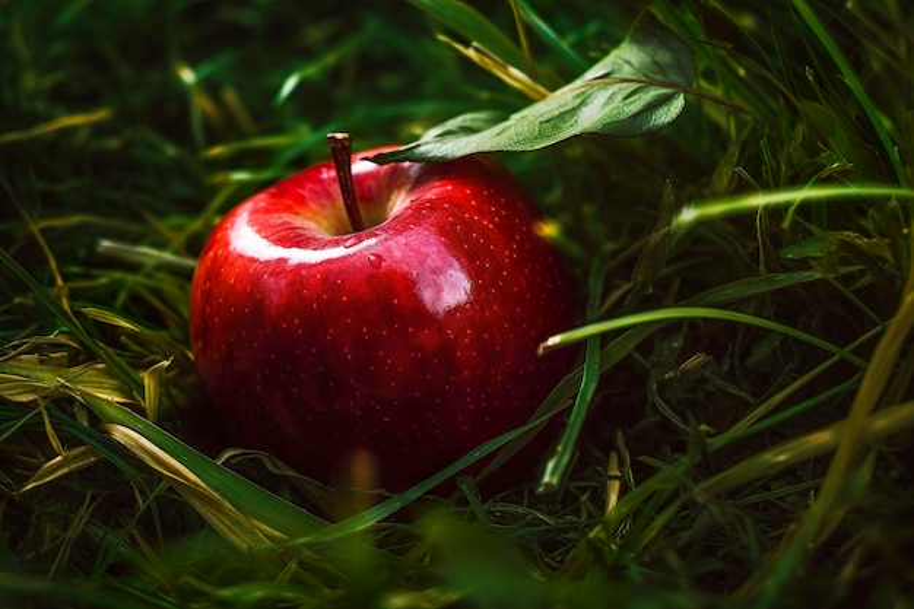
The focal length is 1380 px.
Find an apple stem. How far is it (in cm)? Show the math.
Pixel: (346, 177)
Opposite edges: (336, 133), (356, 231)
Span in the image = sqrt((356 - 336)^2 + (231 - 133)^2) = 100 px
Physical span ≈ 2.1 cm
Distance = focal length * physical span / span in the image = 1380 * 2.1 / 100 = 29.0 cm
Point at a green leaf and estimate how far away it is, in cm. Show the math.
Pixel: (577, 104)
Opposite edges: (373, 159), (694, 63)
Span in the image = sqrt((694 - 373)^2 + (159 - 63)^2) = 335 px
Physical span ≈ 6.9 cm
Distance = focal length * physical span / span in the image = 1380 * 6.9 / 335 = 28.4 cm
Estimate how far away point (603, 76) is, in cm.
28.8
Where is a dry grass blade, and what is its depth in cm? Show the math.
Pixel: (197, 492)
Opposite edges: (105, 424), (272, 544)
Span in the image = sqrt((272 - 105)^2 + (544 - 424)^2) = 206 px
Physical span ≈ 3.9 cm
Distance = focal length * physical span / span in the image = 1380 * 3.9 / 206 = 26.1 cm
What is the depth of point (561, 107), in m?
0.283
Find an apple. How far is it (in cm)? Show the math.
Pixel: (377, 316)
Opposite edges: (193, 351), (567, 278)
Span in the image = sqrt((567 - 193)^2 + (351 - 278)^2) = 381 px
Physical span ≈ 7.6 cm
Distance = focal length * physical span / span in the image = 1380 * 7.6 / 381 = 27.5 cm
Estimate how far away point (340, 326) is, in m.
0.268
